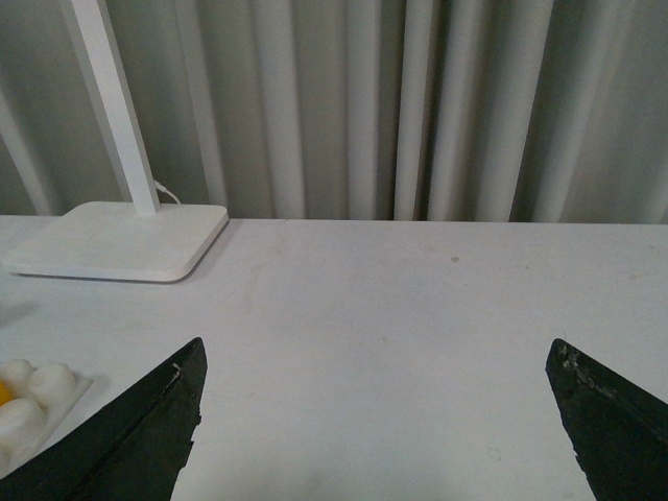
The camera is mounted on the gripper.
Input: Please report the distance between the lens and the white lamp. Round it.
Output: 49 cm.
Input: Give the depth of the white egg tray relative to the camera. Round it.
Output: 29 cm.
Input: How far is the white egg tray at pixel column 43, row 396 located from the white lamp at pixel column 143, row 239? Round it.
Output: 23 cm.
